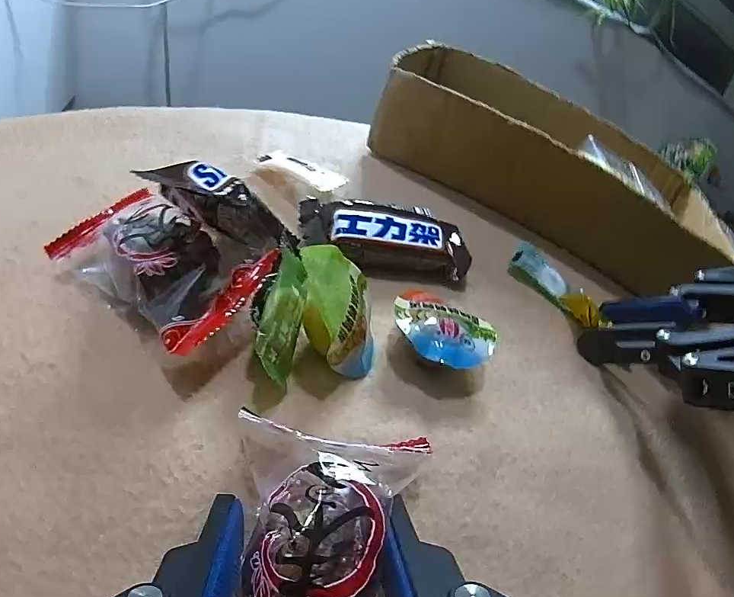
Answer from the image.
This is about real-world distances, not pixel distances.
The vector from the spot at (x=115, y=334) to the spot at (x=241, y=127) has a length of 183 millimeters.
The distance from the camera to the spot at (x=17, y=477) is 101 millimeters.
A straight line from the spot at (x=565, y=274) to the spot at (x=43, y=182) would be 297 millimeters long.
The estimated depth of the spot at (x=241, y=127) from the camera is 283 millimeters.
